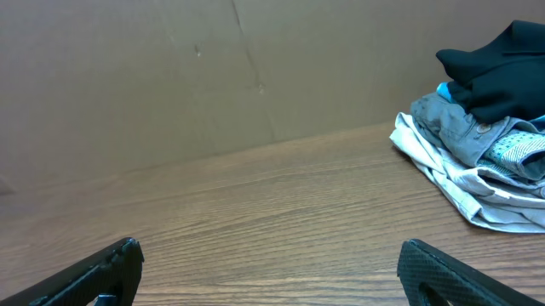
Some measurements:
<question>In the wrist view, how should the gripper be shifted to sit in line with the fabric at (496,88)? No need to be exact.</question>
<answer>About 11 inches right and 0 inches up.</answer>
<question>please estimate depth for the fabric at (496,88)
No need to be exact.</question>
<answer>Roughly 13 inches from the viewpoint.</answer>
